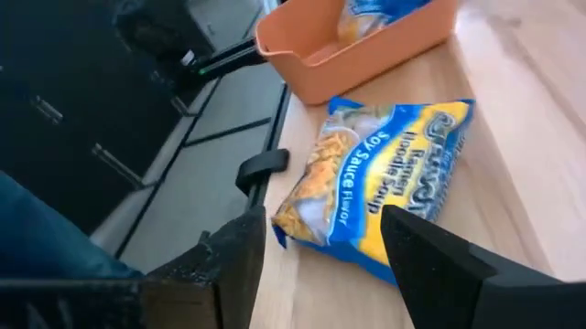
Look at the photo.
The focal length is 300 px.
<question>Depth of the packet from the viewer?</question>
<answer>7.2 in.</answer>
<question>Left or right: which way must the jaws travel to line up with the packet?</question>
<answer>Right.</answer>
